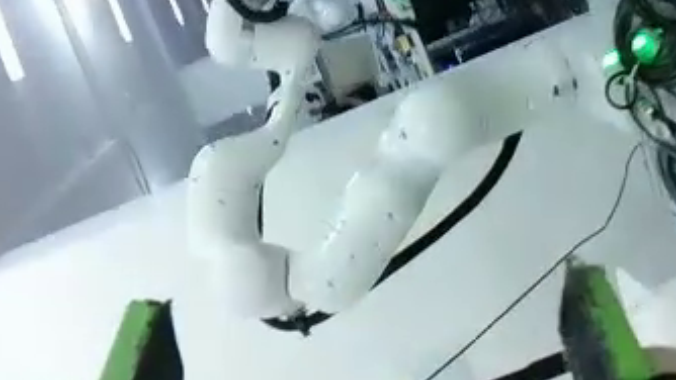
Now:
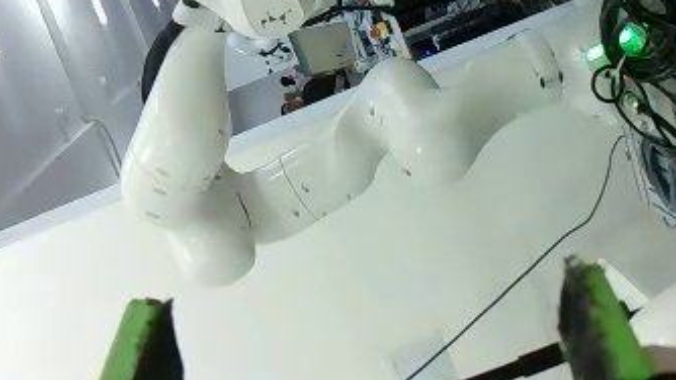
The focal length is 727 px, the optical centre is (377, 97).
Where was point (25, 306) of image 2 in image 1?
[47, 317]
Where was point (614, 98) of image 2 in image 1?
[628, 104]
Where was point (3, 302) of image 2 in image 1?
[25, 313]
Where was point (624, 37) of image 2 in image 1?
[638, 43]
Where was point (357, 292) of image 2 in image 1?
[378, 303]
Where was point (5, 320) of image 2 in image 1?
[27, 331]
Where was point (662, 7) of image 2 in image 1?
[675, 12]
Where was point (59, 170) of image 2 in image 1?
[83, 184]
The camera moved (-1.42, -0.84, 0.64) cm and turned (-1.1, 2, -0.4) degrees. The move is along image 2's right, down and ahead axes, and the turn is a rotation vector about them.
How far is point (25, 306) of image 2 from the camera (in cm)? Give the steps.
Same point in image 1: (47, 317)
Lens distortion: too large to triangulate
Depth: about 209.3 cm
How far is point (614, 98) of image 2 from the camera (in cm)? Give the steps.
Same point in image 1: (628, 104)
Lens distortion: too large to triangulate
Depth: about 96.4 cm
